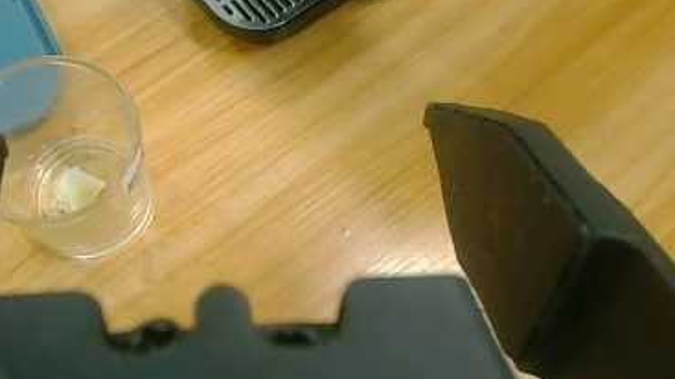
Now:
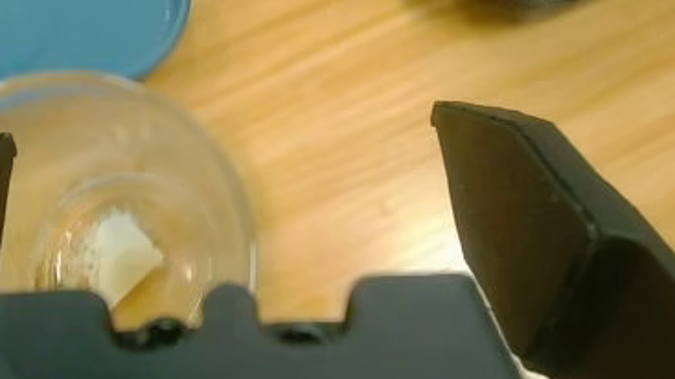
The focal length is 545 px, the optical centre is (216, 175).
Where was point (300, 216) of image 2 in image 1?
[157, 182]
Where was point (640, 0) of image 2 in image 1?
[337, 21]
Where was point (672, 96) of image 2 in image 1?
[365, 70]
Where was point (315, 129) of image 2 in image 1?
[157, 130]
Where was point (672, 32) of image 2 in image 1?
[359, 34]
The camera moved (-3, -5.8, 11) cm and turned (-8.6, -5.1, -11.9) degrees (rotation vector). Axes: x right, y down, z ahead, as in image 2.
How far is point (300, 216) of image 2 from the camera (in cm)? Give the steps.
Same point in image 1: (157, 182)
Lens distortion: small
Corrected for the turn = (157, 182) rotated by (8.6, 5.1, 11.9) degrees = (213, 93)
Disparity in y = 93 − 216 = -123 px
Pixels from centre = 93 − 175 = -82 px
Depth = (focal length × move down − pixels from centre × move ahead) ÷ disparity = (545 × (-5.8) − (-82) × 11) ÷ (-123) = (-3161 − (-902)) ÷ (-123) = -2259 ÷ (-123) = 18.4 cm
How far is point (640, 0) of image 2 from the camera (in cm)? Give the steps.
Same point in image 1: (337, 21)
Lens distortion: small
Corrected for the turn = (337, 21) rotated by (8.6, 5.1, 11.9) degrees = (438, -40)
Disparity in x = 438 − 640 = -202 px
Pixels from centre = 438 − 216 = 222 px
Depth = (focal length × move right − pixels from centre × move ahead) ÷ disparity = (545 × (-3) − 222 × 11) ÷ (-202) = (-1635 − 2442) ÷ (-202) = -4077 ÷ (-202) = 20.2 cm
